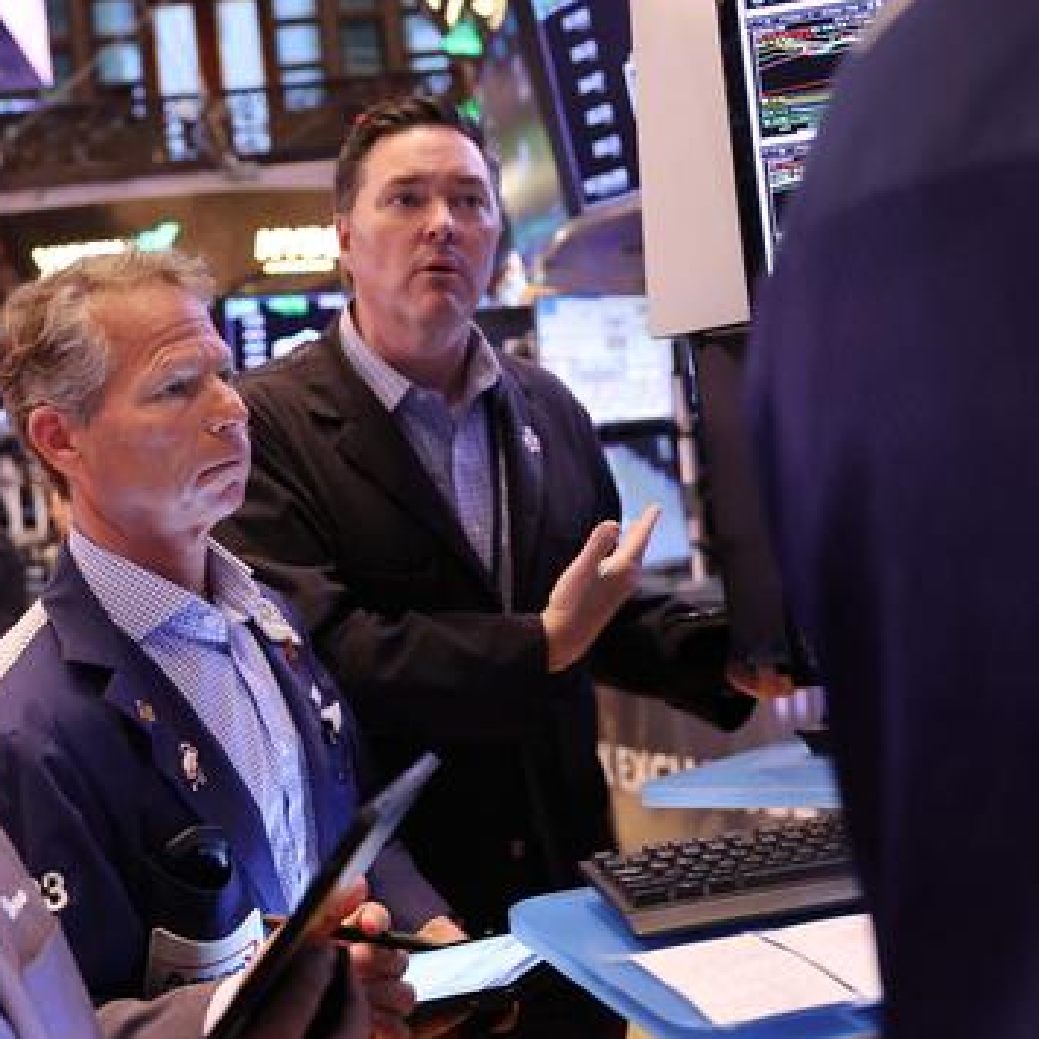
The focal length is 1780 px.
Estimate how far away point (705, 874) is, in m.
1.703
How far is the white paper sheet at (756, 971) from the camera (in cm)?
145.2
